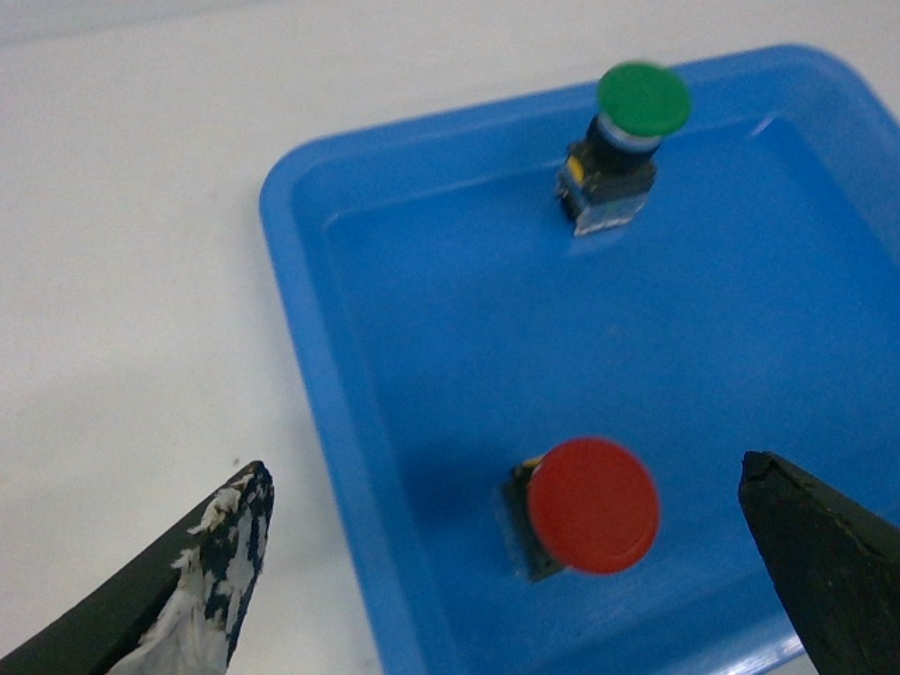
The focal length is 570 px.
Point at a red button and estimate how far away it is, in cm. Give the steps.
Location: (594, 504)
Endpoints: (594, 438), (594, 574)
Size in the image = 574 - 438 = 136 px
Physical size ≈ 3.9 cm
Distance = focal length · physical size / size in the image = 570 · 3.9 / 136 = 16.3 cm
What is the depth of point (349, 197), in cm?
27.7
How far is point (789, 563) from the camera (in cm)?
9.0
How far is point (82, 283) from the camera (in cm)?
26.0
